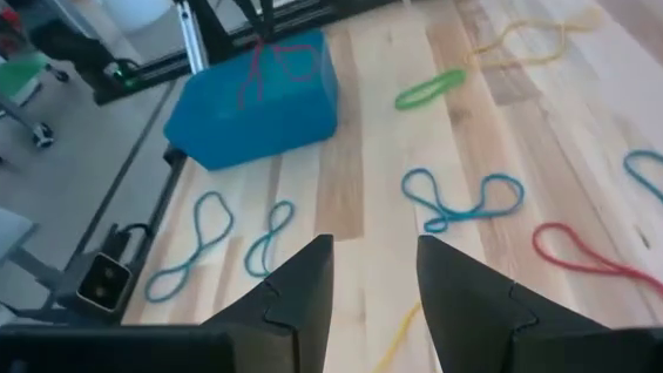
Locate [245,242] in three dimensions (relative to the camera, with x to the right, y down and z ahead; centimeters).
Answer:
(-7.9, 5.2, 35.8)

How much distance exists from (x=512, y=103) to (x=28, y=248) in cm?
253.8

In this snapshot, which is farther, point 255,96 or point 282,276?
point 255,96

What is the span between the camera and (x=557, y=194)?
0.896 feet

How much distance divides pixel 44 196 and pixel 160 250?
259.3 cm

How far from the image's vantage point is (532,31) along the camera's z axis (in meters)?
0.40

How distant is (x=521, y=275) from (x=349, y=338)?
12.3 cm

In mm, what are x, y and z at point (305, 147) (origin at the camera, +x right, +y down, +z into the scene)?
(-28, -43, 416)

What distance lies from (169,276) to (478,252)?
0.28 meters

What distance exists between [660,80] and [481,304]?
0.35m

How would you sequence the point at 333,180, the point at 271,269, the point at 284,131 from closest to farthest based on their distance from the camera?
the point at 271,269 → the point at 333,180 → the point at 284,131

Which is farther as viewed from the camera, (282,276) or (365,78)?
(365,78)

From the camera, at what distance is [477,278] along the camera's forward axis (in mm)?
77

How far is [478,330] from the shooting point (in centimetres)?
7.0

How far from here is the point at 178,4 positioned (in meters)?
0.57

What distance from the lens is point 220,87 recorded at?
0.49 metres

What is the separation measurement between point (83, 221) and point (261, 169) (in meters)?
2.08

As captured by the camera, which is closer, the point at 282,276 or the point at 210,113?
the point at 282,276

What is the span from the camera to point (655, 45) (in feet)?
1.07

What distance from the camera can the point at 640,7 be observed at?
1.192ft

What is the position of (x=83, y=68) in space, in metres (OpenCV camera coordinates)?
(-0.427, -0.204, 0.664)

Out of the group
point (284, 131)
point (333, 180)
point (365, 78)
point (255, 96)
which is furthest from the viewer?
point (255, 96)

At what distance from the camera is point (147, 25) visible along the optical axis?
3.66 meters
